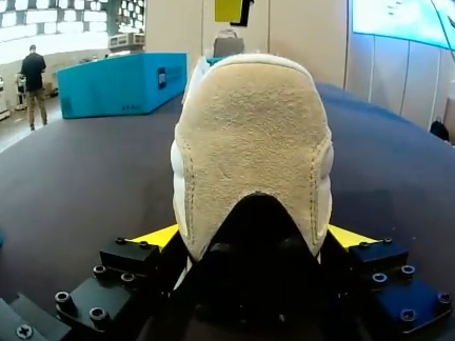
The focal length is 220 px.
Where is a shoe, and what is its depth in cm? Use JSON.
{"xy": [253, 135], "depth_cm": 8.5}
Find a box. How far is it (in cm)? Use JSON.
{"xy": [132, 84], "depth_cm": 43.1}
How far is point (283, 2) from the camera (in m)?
1.937
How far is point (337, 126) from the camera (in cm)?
40.1
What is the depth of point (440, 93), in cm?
203.9
